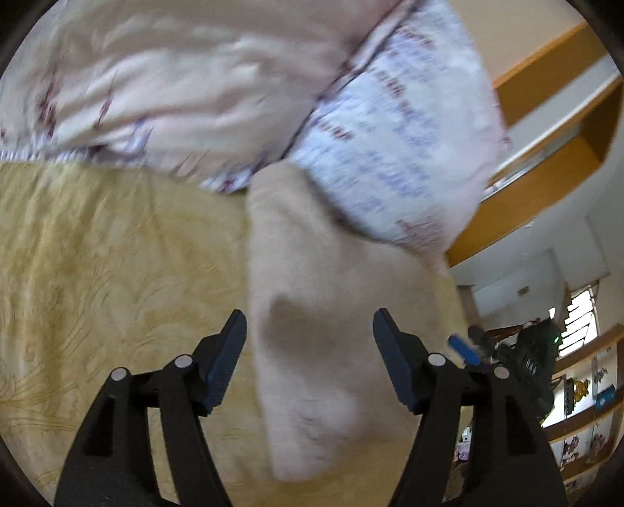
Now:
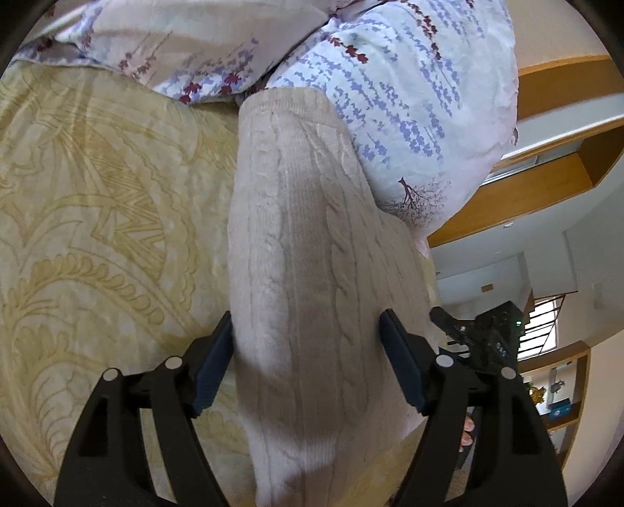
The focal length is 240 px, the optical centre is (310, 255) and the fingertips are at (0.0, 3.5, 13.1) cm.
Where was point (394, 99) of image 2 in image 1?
[380, 161]
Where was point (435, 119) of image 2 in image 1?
[417, 166]
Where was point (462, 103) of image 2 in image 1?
[440, 143]
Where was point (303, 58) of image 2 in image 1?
[301, 146]
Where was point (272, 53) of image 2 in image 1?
[280, 147]
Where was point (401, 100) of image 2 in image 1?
[385, 160]
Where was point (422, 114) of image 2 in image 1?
[405, 165]
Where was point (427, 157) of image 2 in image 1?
[417, 198]
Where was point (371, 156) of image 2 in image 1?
[367, 209]
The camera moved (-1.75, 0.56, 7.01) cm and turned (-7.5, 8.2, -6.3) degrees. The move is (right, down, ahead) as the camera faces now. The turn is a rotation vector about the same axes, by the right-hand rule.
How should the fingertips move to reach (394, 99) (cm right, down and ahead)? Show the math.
In image 1: (380, 161)
Lens distortion: too large to triangulate
Estimated depth: about 16.0 cm
Right of the camera: about 7.0 cm
Down from the camera: about -13.0 cm
From the fingertips = (right, down, depth) - fingertips = (7.0, -13.0, 16.0) - (0.0, 3.5, 13.1) = (7.0, -16.5, 2.9) cm
Is that point where the fingertips would close? no
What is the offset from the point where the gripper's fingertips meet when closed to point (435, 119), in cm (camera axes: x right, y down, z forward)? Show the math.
In image 1: (417, 166)
Lens distortion: too large to triangulate
Estimated depth: about 18.1 cm
Right of the camera: about 12.0 cm
Down from the camera: about -13.0 cm
From the fingertips = (right, down, depth) - fingertips = (12.0, -13.0, 18.1) - (0.0, 3.5, 13.1) = (12.0, -16.5, 5.0) cm
Is that point where the fingertips would close? no
